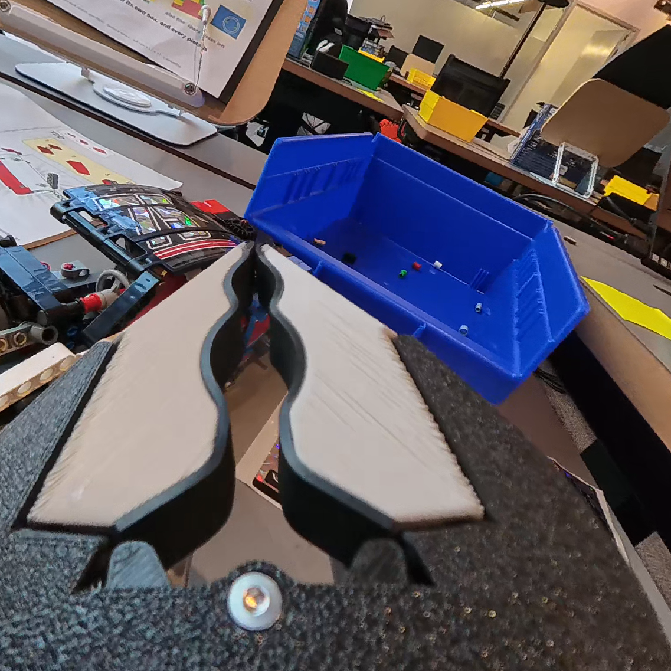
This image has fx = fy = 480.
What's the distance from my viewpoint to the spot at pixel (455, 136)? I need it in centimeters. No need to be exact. Maybe 189 centimeters.
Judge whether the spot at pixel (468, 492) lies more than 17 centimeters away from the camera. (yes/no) no
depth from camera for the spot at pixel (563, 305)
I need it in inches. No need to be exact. Looks like 13 inches.
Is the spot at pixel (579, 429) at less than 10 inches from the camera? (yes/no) no
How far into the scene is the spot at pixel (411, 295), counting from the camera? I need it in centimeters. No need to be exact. Estimated at 47 centimeters.
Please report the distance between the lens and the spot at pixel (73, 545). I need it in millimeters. Close to 59 millimeters.
